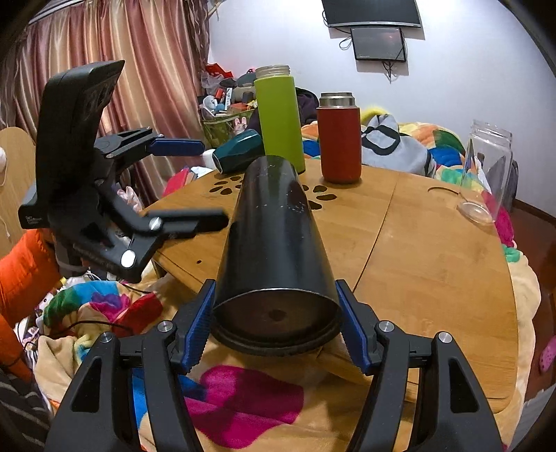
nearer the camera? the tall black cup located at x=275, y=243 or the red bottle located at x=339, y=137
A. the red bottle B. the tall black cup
B
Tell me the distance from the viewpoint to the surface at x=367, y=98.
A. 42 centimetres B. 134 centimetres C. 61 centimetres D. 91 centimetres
B
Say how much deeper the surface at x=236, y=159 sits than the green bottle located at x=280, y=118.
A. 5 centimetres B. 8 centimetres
B
